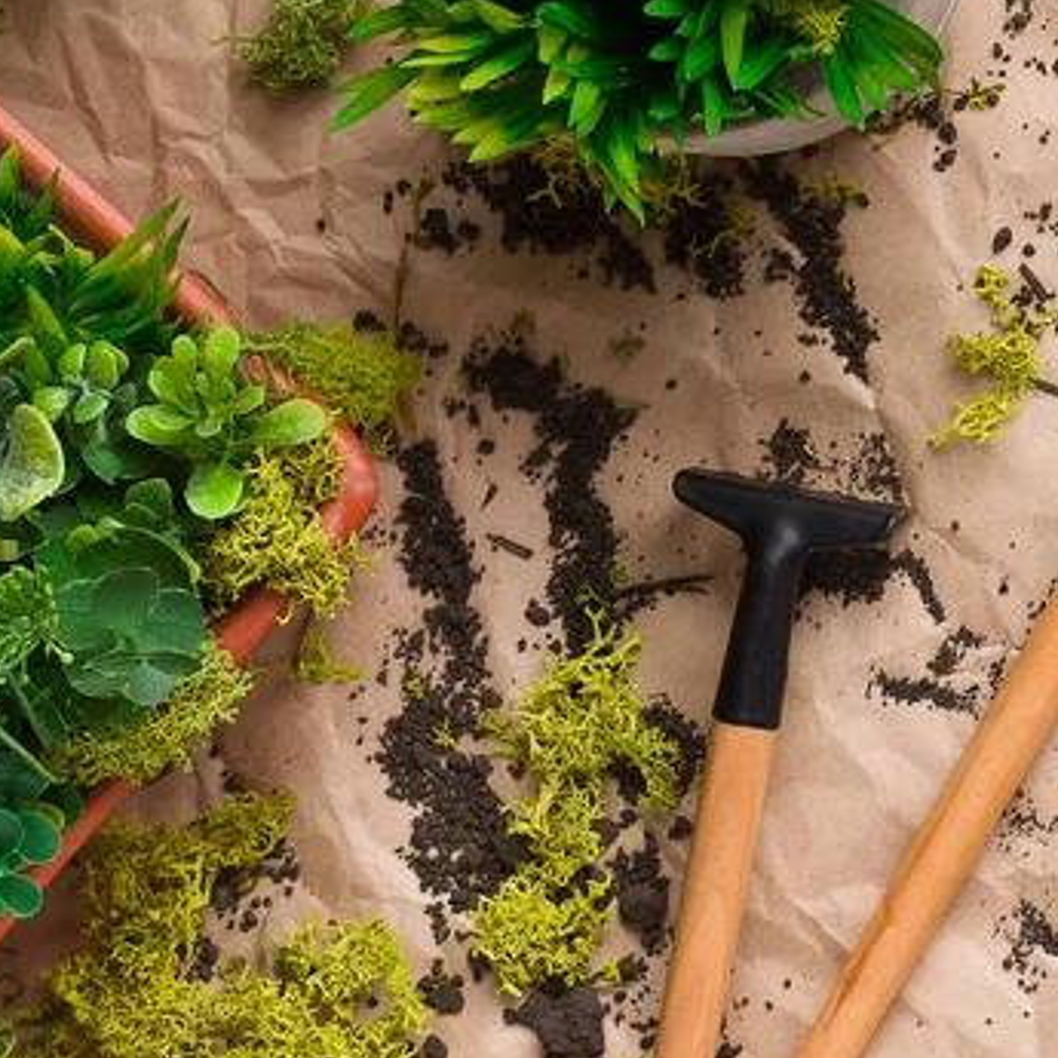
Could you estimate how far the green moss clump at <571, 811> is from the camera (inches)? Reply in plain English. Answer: In camera coordinates, the green moss clump at <571, 811> has a depth of 25.5 inches.
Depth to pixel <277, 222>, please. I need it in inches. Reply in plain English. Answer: The camera is separated from pixel <277, 222> by 26.2 inches.
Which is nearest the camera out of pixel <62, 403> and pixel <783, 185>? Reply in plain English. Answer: Checking pixel <62, 403> against pixel <783, 185>, the one with less depth is pixel <62, 403>.
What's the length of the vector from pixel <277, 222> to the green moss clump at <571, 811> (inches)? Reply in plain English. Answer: A straight line from pixel <277, 222> to the green moss clump at <571, 811> would be 5.3 inches long.
